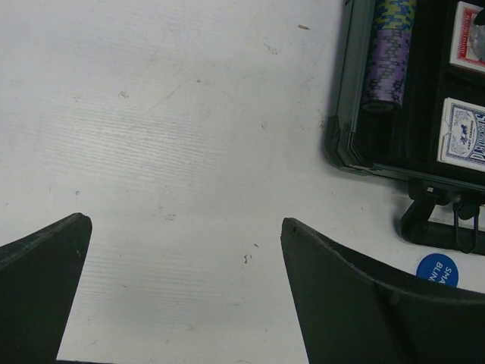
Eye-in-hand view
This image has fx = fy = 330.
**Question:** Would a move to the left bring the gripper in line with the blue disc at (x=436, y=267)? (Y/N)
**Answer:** N

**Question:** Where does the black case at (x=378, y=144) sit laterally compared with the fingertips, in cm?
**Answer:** 18.3 cm to the right.

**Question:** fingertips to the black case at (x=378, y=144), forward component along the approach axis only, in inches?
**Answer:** 6.1 in from the fingertips.

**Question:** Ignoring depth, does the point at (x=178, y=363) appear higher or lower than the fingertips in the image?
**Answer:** The point at (x=178, y=363) is lower in the image.

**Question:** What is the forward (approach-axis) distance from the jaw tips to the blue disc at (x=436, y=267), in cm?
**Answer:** I'd say 7.4 cm.

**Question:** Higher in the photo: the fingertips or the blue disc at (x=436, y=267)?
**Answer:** In the photo, the fingertips appear higher than the blue disc at (x=436, y=267).

